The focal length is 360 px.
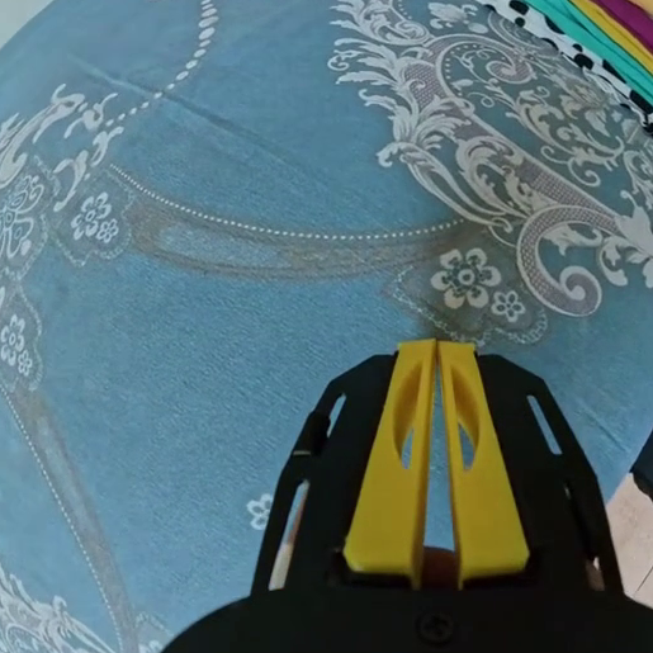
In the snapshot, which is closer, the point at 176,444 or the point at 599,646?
the point at 599,646

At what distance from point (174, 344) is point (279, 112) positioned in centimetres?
19.8

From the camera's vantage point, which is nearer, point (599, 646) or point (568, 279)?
point (599, 646)

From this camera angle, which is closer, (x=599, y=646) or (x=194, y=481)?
(x=599, y=646)

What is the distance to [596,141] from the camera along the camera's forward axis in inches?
9.31

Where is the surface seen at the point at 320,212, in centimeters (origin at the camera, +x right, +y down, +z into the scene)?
(-0.7, -8.1, 25.2)

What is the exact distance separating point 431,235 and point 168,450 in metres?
0.24

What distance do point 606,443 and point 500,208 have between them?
196 mm

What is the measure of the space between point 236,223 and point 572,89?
13.22 inches

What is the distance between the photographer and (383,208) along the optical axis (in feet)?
0.81

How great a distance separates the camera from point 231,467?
0.753 ft

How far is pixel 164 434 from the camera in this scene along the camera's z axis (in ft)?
0.79

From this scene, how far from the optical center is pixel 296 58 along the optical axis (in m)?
0.29

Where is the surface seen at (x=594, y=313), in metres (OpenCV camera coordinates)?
(0.193, -0.013, 0.210)

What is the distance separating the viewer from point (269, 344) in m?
0.24

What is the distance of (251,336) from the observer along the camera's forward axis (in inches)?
9.57

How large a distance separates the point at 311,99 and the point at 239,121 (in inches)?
2.45

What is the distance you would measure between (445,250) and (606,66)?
28.4 centimetres

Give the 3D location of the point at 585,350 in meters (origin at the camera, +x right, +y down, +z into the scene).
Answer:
(0.182, 0.015, 0.207)

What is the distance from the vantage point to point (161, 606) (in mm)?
221

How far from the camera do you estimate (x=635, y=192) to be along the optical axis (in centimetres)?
22.3

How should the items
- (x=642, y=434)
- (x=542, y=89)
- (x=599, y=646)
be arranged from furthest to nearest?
(x=542, y=89) → (x=642, y=434) → (x=599, y=646)

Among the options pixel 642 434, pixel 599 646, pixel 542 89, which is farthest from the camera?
pixel 542 89
